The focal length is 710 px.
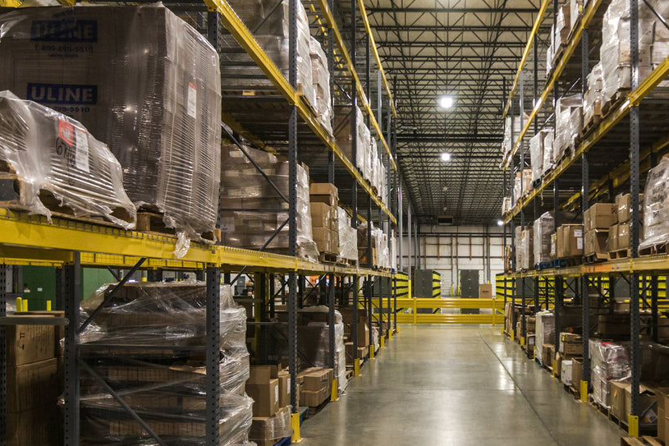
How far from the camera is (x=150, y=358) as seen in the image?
5416 millimetres

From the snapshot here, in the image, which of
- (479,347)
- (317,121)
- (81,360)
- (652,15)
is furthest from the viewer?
(479,347)

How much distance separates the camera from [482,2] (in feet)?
57.8

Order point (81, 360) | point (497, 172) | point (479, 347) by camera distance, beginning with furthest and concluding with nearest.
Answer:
1. point (497, 172)
2. point (479, 347)
3. point (81, 360)

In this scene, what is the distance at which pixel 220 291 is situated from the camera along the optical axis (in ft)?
17.1

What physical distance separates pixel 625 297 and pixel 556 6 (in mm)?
15300

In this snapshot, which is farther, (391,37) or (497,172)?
(497,172)

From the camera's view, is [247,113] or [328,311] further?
[328,311]

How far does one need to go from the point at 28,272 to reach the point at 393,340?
888cm

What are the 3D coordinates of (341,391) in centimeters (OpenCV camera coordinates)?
(18, 246, 1063)

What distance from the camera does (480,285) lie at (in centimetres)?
2882

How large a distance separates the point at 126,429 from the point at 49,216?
2643 millimetres

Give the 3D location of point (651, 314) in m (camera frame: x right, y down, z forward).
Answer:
(4.75, 1.37, 9.99)

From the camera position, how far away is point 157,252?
163 inches

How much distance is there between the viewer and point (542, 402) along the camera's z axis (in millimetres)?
9345

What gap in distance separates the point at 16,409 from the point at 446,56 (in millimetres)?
16909

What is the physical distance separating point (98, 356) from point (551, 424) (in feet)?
16.4

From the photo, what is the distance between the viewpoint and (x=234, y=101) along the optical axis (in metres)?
7.49

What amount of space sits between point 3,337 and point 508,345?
555 inches

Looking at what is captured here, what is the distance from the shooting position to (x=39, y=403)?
5.57m

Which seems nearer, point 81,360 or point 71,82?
point 71,82

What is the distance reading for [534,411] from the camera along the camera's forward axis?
8.68 m

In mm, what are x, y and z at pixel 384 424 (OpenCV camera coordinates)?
(627, 2309, 8261)
